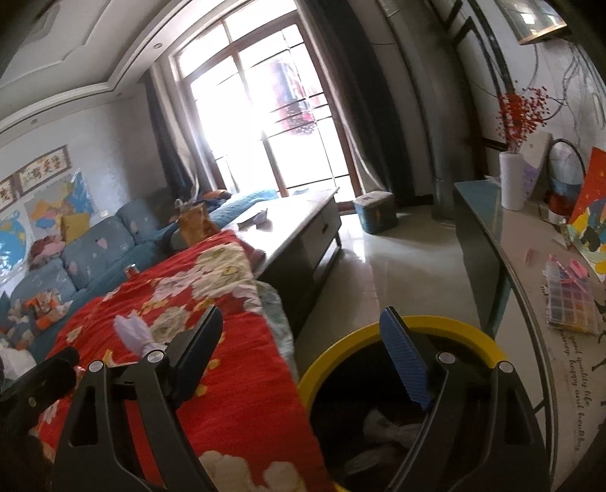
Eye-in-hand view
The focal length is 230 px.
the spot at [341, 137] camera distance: 1.97m
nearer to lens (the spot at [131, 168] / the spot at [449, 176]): the spot at [449, 176]
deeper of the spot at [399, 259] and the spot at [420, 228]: the spot at [420, 228]
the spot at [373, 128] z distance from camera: 1.52m
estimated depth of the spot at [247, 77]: 1.94m
